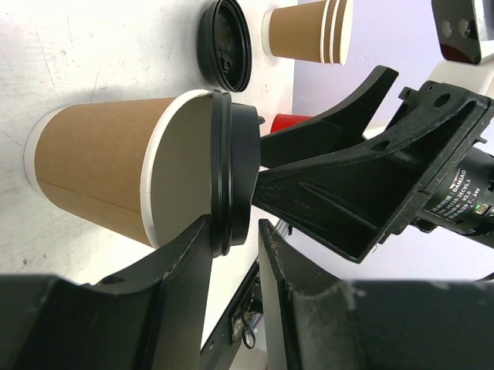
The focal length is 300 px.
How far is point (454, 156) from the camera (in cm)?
14.0
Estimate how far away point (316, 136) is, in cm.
22.8
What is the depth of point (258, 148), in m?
0.14
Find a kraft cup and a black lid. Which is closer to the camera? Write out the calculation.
Kraft cup: pixel (122, 165), depth ≈ 12.6 cm
Black lid: pixel (224, 38), depth ≈ 32.3 cm
Depths: 12.6 < 32.3
Closer: kraft cup
